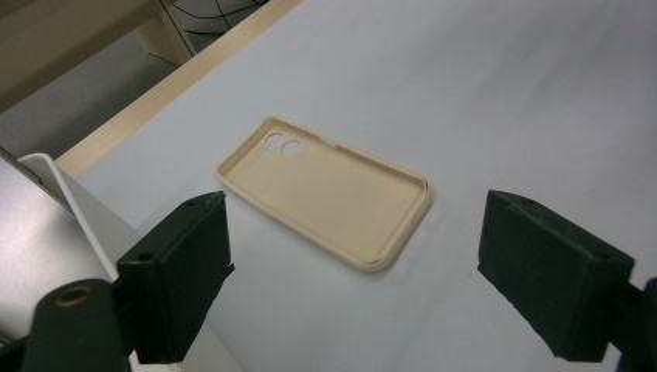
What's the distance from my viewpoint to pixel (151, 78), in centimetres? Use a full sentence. In this image, the depth of pixel (151, 78) is roughly 183.0 cm.
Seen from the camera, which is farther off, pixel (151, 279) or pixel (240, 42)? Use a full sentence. Of pixel (151, 279) and pixel (240, 42), the one sitting further away is pixel (240, 42).
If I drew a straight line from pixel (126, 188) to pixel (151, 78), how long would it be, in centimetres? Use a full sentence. From pixel (126, 188) to pixel (151, 78) it is 180.5 cm.
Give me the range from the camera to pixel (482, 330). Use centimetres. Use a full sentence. Pixel (482, 330) appears at a camera distance of 18.3 cm.
